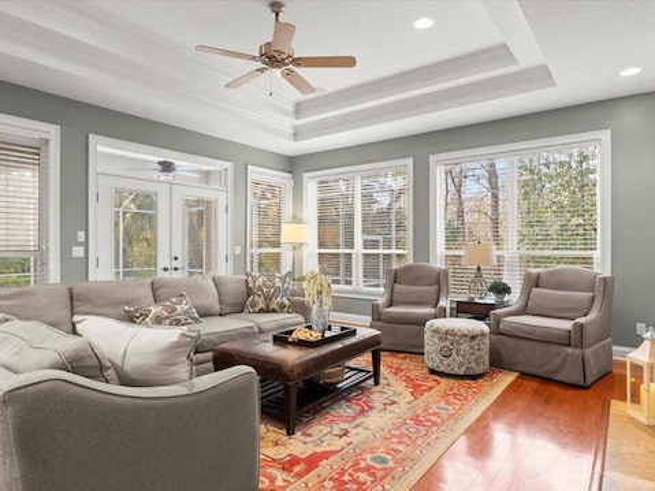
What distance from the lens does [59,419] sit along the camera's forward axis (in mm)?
1113

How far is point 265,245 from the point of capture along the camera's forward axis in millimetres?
6665

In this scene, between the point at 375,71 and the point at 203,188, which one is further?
the point at 203,188

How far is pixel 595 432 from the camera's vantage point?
8.91 ft

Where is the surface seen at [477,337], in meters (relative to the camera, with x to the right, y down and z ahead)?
(1.31, 0.80, 3.78)

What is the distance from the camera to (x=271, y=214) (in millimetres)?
6781

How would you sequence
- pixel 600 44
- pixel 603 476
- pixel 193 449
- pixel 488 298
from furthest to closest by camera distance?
1. pixel 488 298
2. pixel 600 44
3. pixel 603 476
4. pixel 193 449

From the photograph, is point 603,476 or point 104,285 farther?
point 104,285

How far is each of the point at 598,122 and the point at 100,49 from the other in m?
4.91

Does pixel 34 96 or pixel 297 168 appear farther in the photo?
pixel 297 168

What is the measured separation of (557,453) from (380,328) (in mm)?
2442

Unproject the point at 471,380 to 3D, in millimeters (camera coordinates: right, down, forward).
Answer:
(1232, 1165, 3723)

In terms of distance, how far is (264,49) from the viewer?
3097mm

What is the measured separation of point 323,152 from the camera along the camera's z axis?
6.74m

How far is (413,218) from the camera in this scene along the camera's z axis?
19.1 ft

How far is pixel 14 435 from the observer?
105cm

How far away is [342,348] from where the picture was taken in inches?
121

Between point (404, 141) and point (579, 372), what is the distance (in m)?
3.58

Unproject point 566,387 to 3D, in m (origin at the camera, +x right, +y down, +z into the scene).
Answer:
(1.96, 1.17, 3.57)

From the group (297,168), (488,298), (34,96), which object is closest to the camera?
(34,96)

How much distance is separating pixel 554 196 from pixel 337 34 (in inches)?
117

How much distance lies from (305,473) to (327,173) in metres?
5.03

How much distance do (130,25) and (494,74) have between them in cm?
342
